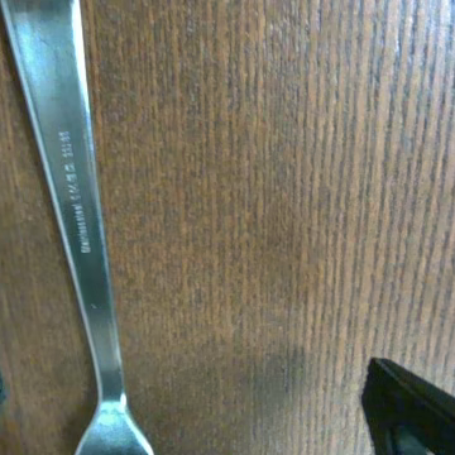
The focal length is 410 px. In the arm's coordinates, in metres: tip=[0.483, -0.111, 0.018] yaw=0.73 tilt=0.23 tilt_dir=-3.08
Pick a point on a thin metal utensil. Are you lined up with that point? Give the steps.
Thin metal utensil: at (43, 23)
Where the gripper would land: (191, 329)
Offset right in the picture: about -0.037 m
Offset up in the picture: about 0.079 m
Picture right, in the arm's axes = (cos(yaw), sin(yaw)) = (cos(0.73), sin(0.73)) = (0.745, 0.667)
Picture up, in the arm's axes = (-sin(yaw), cos(yaw)) = (-0.667, 0.745)
Move = offset right * picture right + offset up * picture up = -0.037 * (0.745, 0.667) + 0.079 * (-0.667, 0.745) = (-0.080, 0.034) m
New position = tip + move = (0.483, -0.111) + (-0.080, 0.034) = (0.403, -0.077) m
Distance to move = sqrt((-0.080)^2 + 0.034^2) = 0.087 m
Lined up (within 0.02 m)? 0.087 >= 0.02, so no
